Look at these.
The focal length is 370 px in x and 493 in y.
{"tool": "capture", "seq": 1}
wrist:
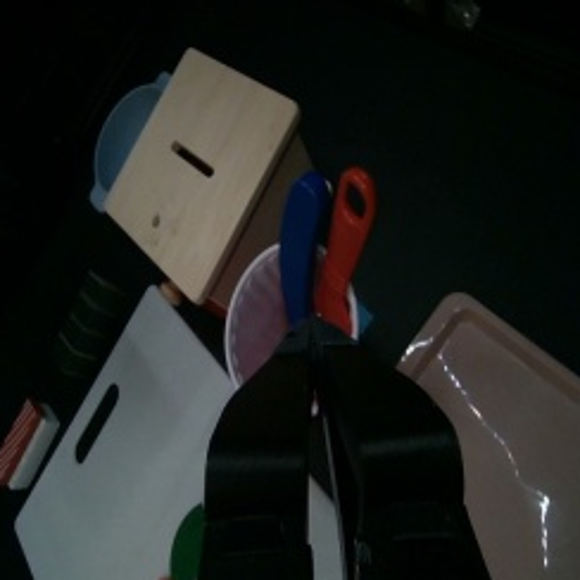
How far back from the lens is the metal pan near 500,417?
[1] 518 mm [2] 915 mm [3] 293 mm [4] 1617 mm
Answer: [3] 293 mm
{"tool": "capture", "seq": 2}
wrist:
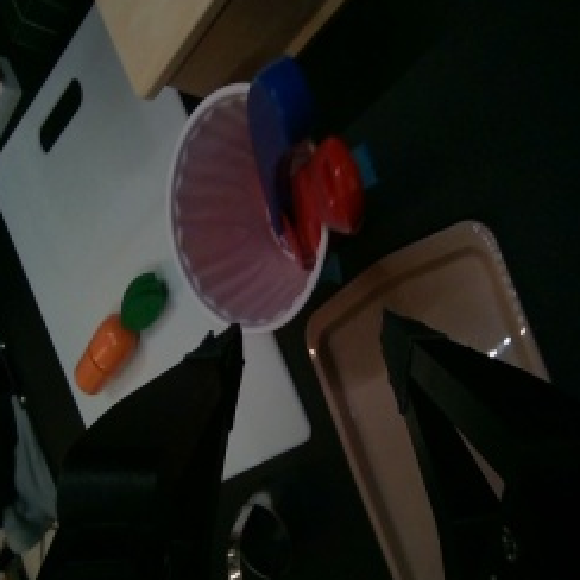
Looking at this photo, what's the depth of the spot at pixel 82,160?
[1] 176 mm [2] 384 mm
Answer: [2] 384 mm
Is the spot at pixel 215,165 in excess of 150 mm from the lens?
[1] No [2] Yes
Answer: [2] Yes
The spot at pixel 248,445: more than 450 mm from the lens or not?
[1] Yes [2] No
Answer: [2] No
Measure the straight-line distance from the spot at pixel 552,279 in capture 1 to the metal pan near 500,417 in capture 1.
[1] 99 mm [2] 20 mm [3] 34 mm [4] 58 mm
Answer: [1] 99 mm
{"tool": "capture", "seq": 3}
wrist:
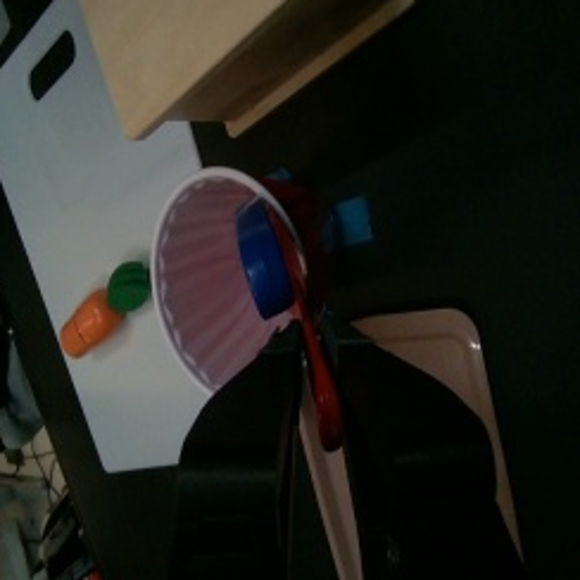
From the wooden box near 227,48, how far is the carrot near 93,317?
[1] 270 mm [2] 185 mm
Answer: [1] 270 mm
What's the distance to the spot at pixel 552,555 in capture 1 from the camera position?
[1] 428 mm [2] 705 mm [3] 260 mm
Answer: [3] 260 mm
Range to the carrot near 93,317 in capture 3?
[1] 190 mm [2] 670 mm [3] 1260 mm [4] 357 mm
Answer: [4] 357 mm
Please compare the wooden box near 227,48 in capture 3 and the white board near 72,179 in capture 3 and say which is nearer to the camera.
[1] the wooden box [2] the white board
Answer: [1] the wooden box
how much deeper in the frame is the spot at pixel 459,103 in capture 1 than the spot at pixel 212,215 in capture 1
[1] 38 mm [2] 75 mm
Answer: [2] 75 mm
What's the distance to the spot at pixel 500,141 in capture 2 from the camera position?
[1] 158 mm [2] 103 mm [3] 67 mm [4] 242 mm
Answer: [4] 242 mm
